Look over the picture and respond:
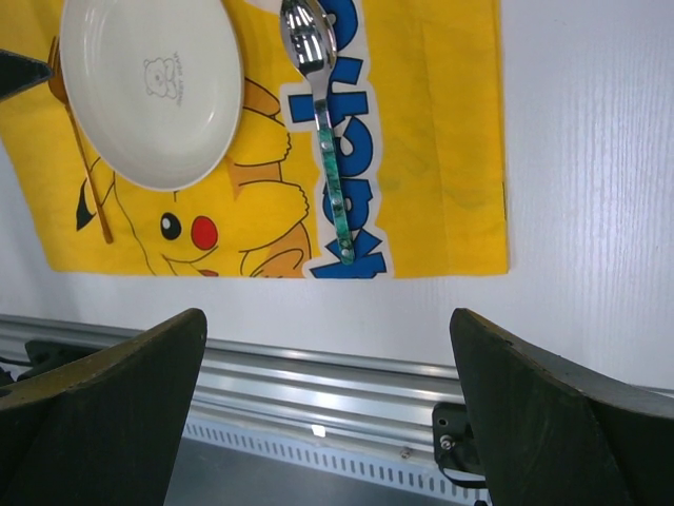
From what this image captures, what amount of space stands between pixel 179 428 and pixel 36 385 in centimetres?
5.2

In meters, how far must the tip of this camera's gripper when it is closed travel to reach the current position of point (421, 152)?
0.20

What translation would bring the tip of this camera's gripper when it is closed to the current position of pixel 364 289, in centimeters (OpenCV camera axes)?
(2.9, 0.9, 22.4)

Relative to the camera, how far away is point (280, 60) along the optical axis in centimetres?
32.9

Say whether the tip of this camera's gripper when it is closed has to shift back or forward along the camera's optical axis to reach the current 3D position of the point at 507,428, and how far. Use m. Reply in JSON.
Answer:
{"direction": "back", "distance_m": 0.047}

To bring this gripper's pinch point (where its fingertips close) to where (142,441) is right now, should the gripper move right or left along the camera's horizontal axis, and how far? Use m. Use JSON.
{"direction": "left", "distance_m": 0.044}

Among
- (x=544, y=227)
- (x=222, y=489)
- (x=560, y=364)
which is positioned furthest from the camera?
(x=222, y=489)

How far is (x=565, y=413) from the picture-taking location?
0.08 meters

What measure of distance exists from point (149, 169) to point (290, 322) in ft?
0.67

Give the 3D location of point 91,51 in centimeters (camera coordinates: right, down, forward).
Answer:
(-23.2, -19.4, 38.5)

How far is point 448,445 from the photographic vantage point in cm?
38.8

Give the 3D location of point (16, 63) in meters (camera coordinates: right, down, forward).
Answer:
(-0.279, -0.168, 0.355)

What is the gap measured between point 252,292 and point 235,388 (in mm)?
136

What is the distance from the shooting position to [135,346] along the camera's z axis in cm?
10.3

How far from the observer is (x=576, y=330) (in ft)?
1.03

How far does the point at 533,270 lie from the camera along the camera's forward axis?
0.31 m

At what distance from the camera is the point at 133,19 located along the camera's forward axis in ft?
1.19

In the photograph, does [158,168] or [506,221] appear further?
[158,168]

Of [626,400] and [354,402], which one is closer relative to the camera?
[626,400]

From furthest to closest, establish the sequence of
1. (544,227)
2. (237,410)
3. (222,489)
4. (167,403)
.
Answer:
(222,489) → (237,410) → (544,227) → (167,403)

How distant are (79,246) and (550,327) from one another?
20.54 inches

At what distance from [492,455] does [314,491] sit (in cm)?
44.5

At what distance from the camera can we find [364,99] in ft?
1.03

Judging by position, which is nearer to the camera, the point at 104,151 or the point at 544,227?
the point at 544,227

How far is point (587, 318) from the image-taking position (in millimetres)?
309

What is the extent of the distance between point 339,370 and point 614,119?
0.31m

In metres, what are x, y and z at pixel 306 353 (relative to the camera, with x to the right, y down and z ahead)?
(-0.031, 0.100, 0.427)
